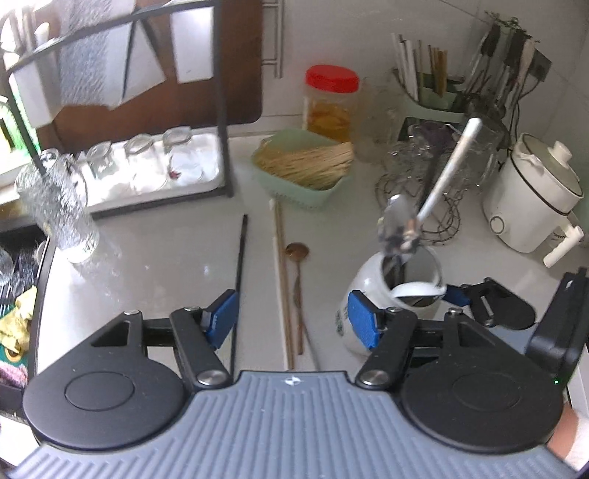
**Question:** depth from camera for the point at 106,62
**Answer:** About 21.8 centimeters.

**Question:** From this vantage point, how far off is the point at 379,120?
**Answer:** Looks like 46.8 centimeters.

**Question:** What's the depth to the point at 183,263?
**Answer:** Around 35.0 centimeters.

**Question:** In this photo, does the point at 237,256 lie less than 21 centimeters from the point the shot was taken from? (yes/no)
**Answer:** no

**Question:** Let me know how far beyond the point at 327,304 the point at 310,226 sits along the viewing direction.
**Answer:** Roughly 7.4 centimeters farther from the camera.

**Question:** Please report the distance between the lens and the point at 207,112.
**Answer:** The point at 207,112 sits about 39.0 centimeters away.

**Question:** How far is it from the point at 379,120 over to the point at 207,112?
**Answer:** roughly 30.5 centimeters

